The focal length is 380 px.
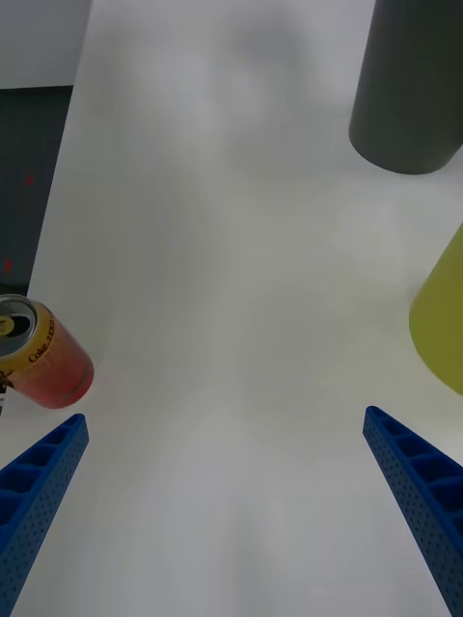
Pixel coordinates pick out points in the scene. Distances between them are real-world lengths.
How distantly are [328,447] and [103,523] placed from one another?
0.213 meters

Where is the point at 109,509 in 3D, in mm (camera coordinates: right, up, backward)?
(-103, -173, -328)

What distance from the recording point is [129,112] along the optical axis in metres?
0.604

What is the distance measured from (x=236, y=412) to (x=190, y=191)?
0.308 m

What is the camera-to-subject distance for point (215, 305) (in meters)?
0.433

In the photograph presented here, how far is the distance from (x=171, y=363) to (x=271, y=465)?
14.1cm

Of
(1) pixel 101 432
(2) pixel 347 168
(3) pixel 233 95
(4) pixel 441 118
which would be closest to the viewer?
(1) pixel 101 432

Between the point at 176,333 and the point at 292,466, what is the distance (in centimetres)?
17.9

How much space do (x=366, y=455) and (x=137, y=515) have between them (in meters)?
0.216

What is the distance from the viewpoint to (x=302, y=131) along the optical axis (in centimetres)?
59.0

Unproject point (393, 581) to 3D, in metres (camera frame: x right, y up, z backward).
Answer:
(0.137, -0.225, -0.311)

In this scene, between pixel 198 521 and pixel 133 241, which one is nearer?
pixel 198 521

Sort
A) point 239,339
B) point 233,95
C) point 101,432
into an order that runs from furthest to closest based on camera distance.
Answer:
point 233,95, point 239,339, point 101,432

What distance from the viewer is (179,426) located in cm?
36.5

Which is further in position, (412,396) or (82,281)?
(82,281)

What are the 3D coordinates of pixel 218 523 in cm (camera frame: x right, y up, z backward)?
(-0.8, -18.4, -32.6)

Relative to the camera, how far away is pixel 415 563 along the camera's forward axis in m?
0.317

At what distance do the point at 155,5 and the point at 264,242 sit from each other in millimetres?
660

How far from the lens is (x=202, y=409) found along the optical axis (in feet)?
1.230

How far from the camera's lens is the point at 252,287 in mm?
447

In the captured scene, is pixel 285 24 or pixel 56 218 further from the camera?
pixel 285 24

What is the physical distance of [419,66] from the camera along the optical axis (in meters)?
0.414

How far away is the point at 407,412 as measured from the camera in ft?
1.244
